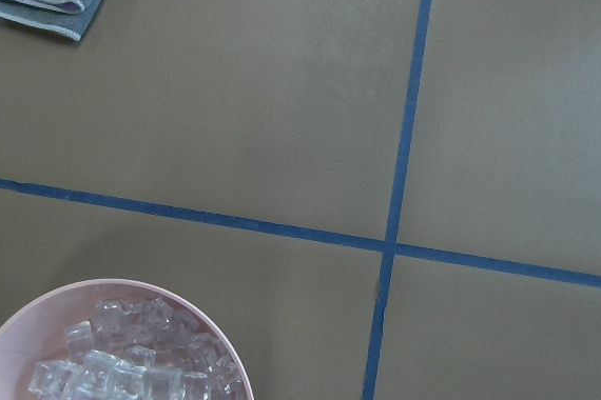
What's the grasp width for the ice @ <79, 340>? 21 mm.
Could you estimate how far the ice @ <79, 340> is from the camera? 378 mm.
